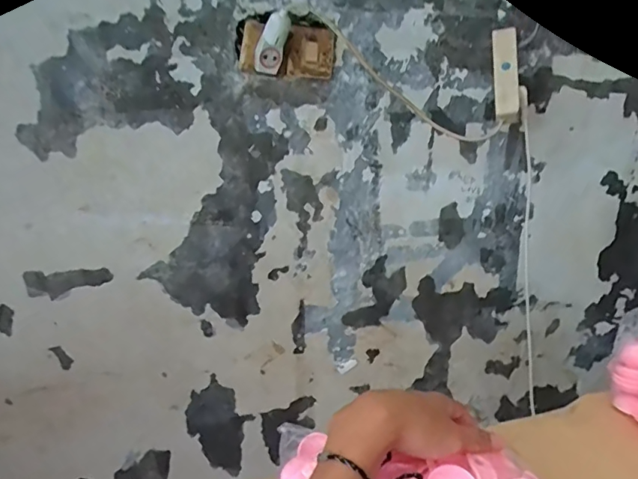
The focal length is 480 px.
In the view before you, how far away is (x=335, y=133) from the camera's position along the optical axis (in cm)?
90.6

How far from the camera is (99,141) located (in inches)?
33.68

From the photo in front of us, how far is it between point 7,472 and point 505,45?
1249 millimetres

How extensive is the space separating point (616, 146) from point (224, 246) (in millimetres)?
865

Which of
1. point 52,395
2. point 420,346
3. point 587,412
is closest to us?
point 587,412

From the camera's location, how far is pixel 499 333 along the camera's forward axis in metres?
1.092

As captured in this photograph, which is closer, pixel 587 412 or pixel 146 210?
pixel 587 412

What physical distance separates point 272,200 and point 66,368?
50.9 cm

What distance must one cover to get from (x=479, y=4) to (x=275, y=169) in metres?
0.501

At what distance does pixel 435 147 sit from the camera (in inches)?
37.33

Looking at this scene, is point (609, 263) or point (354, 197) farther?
point (609, 263)

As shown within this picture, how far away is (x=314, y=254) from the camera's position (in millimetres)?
948

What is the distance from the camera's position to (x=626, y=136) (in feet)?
3.413

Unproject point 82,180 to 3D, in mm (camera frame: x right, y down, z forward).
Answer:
(-413, -103, 836)

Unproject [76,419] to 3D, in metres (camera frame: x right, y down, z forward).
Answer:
(-0.475, 0.353, 0.939)

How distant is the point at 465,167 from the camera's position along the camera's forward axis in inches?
38.35

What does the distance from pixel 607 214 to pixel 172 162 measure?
3.090 feet

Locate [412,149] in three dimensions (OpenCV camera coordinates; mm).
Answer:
(183, -177, 941)

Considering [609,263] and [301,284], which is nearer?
[301,284]

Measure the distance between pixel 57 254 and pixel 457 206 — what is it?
30.85 inches

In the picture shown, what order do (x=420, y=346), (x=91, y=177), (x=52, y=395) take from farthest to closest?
(x=420, y=346) > (x=52, y=395) > (x=91, y=177)

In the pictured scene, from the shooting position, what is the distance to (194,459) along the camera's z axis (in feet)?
3.327

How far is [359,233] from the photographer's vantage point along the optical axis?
95.8 cm
